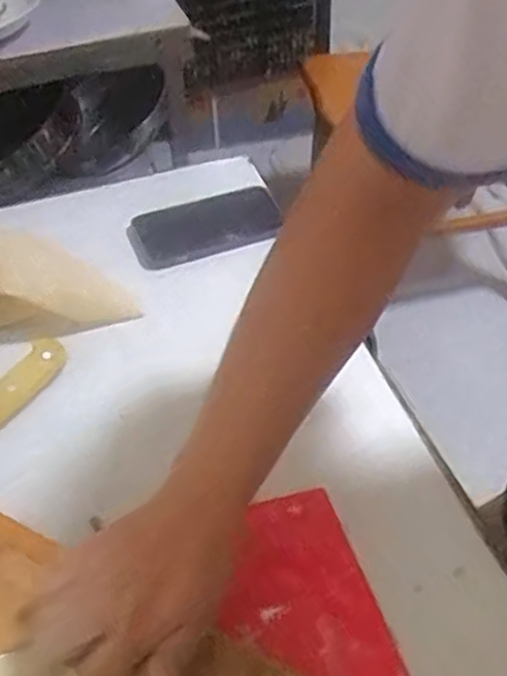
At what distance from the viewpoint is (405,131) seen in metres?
0.35

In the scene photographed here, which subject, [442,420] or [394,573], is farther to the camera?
[442,420]

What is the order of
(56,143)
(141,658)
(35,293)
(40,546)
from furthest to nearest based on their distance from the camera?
1. (56,143)
2. (35,293)
3. (40,546)
4. (141,658)

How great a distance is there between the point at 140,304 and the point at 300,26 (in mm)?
1384

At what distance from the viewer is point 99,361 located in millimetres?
618

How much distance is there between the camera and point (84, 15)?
98.1 cm

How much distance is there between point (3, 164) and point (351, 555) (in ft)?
3.23

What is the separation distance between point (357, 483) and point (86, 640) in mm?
237

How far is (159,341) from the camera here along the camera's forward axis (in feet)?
2.11

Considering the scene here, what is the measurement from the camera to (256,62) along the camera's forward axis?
6.052ft

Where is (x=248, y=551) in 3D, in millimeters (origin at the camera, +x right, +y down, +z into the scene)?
(-4, 147, 503)

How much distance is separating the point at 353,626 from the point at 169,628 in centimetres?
13.7

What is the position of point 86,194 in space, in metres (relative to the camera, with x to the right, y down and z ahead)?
(-0.181, -0.156, 0.777)

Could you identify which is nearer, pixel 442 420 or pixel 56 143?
pixel 56 143

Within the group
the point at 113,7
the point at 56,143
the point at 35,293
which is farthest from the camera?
the point at 56,143

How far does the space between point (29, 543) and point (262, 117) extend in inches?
65.68

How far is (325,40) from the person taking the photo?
6.121 ft

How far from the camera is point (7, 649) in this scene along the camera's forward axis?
1.435ft

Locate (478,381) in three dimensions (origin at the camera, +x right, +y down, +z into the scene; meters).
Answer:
(0.459, 0.088, 1.520)

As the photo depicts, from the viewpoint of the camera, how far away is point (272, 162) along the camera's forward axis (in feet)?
6.65

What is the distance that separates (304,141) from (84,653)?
5.939ft

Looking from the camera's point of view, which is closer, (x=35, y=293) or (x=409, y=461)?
(x=409, y=461)

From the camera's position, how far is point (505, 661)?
18.63 inches
